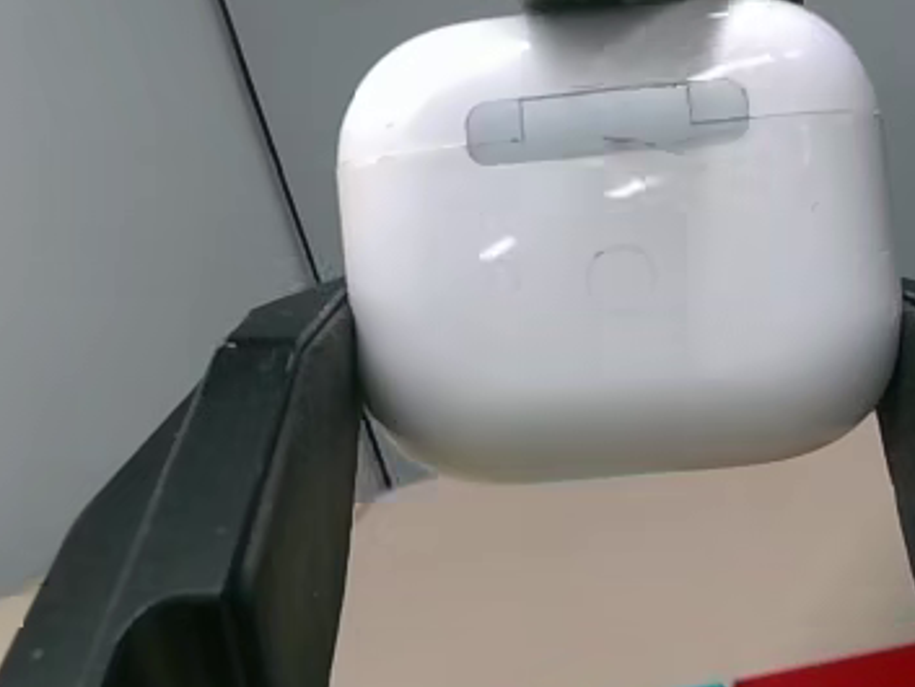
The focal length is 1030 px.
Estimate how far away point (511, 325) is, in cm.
9.0
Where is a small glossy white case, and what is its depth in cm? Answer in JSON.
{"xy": [615, 216], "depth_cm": 8.9}
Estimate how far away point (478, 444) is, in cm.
9.1
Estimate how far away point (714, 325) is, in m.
0.088
